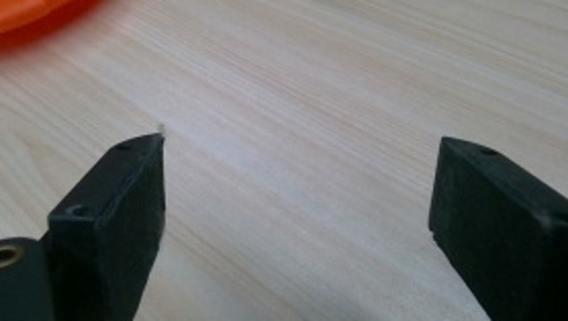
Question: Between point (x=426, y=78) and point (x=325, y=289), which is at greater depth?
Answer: point (x=426, y=78)

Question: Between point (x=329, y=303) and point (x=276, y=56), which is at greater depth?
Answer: point (x=276, y=56)

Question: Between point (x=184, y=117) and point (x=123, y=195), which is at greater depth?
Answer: point (x=184, y=117)

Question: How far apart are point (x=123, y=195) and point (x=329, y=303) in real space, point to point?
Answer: 8.4 cm

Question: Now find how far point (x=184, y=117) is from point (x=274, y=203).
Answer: 5.3 cm

